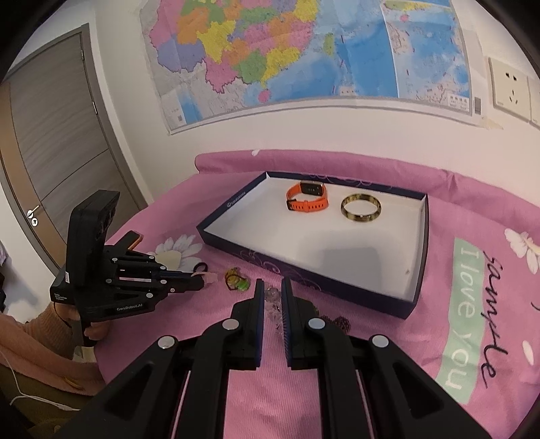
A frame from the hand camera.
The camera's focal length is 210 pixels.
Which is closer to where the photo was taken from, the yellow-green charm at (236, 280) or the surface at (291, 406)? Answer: The surface at (291, 406).
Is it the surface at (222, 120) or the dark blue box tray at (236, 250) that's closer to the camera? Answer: The dark blue box tray at (236, 250).
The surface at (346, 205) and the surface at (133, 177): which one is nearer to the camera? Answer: The surface at (346, 205).
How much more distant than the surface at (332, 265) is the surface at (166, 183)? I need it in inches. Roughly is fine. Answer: 31 inches.
